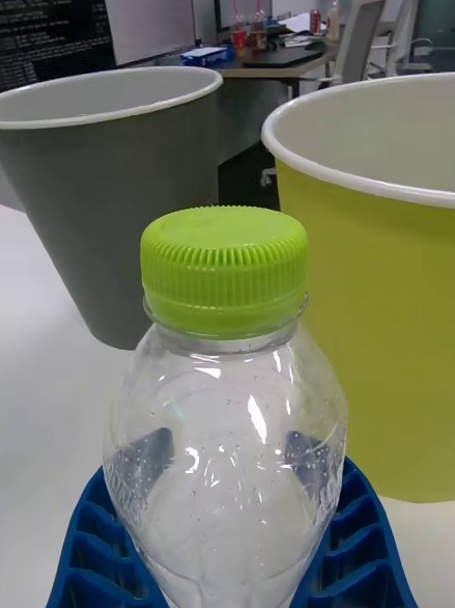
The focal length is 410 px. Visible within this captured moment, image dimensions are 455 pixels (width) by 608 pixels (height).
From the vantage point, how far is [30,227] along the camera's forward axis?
69.1 cm

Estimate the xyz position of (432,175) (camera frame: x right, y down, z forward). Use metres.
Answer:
(0.149, -0.093, 0.296)

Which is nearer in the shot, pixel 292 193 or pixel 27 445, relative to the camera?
pixel 292 193

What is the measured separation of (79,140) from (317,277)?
0.625 feet

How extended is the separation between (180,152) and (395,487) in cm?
28.4

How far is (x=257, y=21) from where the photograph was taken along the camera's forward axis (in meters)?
2.155

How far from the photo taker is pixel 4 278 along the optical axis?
569 millimetres

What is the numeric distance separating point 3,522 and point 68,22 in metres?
1.732

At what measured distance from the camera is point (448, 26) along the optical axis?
109.30 inches

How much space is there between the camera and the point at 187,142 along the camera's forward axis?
31.1cm

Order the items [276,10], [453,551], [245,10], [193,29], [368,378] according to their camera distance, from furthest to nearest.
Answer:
[276,10] → [245,10] → [193,29] → [453,551] → [368,378]

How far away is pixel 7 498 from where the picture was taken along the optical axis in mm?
308

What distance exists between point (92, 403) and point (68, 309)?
16.1 cm

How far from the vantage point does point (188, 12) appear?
1.961m

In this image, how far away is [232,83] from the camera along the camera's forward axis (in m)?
2.854

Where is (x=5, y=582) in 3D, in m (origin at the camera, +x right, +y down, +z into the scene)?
(-0.146, 0.183, 0.260)

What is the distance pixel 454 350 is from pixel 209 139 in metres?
0.249

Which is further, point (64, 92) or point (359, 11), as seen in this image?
point (359, 11)

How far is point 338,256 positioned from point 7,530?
299 mm

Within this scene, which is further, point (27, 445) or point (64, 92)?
point (64, 92)

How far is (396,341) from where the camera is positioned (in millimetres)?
183

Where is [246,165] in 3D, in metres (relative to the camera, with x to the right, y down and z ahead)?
(0.138, -1.021, 3.039)

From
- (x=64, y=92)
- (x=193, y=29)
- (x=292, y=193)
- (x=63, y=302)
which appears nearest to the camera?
(x=292, y=193)
